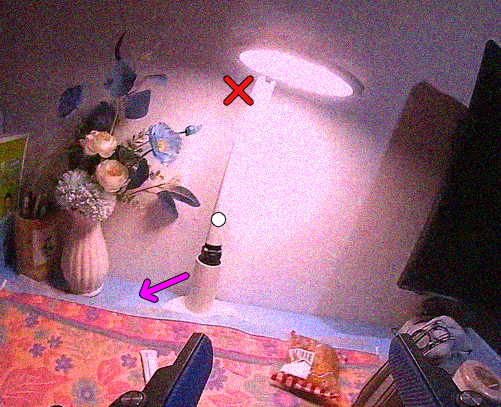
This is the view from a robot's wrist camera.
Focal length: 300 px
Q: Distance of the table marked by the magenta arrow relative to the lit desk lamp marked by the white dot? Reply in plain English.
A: It's about 9.0 inches.
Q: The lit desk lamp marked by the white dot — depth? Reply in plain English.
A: About 18.4 inches.
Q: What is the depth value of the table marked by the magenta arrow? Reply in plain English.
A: The depth is 21.0 inches.
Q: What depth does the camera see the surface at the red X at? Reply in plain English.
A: Looks like 19.0 inches.
